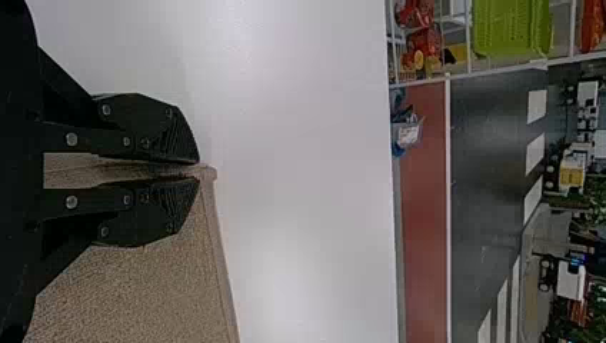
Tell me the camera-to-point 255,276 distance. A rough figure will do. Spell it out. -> twenty-eight centimetres
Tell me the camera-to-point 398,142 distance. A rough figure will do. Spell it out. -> one hundred ninety-two centimetres
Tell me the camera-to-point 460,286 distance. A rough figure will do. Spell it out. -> three hundred twenty-seven centimetres
